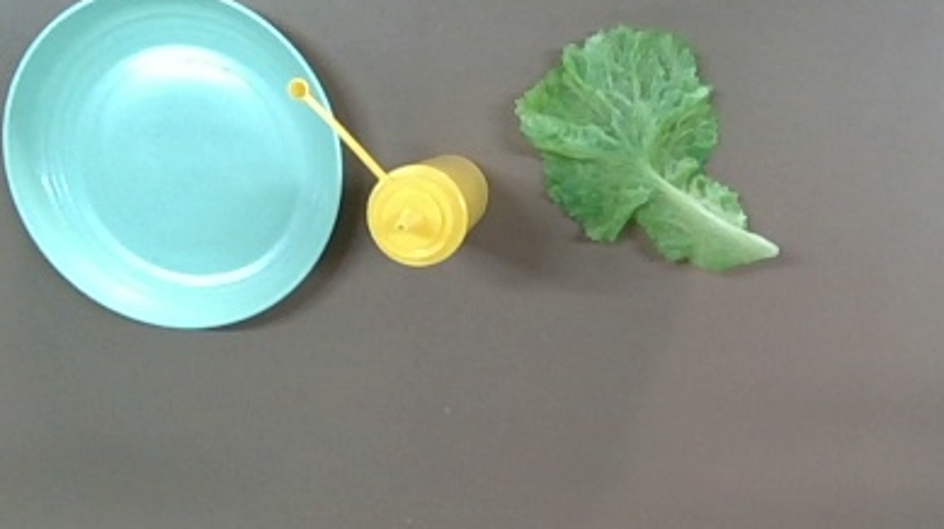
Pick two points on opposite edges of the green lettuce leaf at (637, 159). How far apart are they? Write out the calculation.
Real span ≈ 13.9 cm
Edges: (588, 43), (680, 259)
Apparent span = √((680 - 588)² + (259 - 43)²) = 235 px
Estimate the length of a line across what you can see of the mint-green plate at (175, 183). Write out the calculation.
Real span ≈ 19.4 cm
Edges: (6, 155), (338, 155)
Apparent span = 338 - 6 = 332 px
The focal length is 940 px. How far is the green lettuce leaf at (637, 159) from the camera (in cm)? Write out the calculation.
Distance from the camera = focal length · real span / apparent span = 940 · 13.9 / 235 = 55.6 cm
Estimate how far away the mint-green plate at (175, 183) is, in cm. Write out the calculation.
Distance from the camera = focal length · real span / apparent span = 940 · 19.4 / 332 = 54.9 cm
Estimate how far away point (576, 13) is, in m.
0.557
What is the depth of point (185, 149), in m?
0.567
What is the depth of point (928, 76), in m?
0.568
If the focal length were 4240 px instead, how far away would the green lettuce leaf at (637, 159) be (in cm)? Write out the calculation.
Distance from the camera = focal length · real span / apparent span = 4240 · 13.9 / 235 = 250.8 cm
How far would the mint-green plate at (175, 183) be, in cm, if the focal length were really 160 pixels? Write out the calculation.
Distance from the camera = focal length · real span / apparent span = 160 · 19.4 / 332 = 9.3 cm
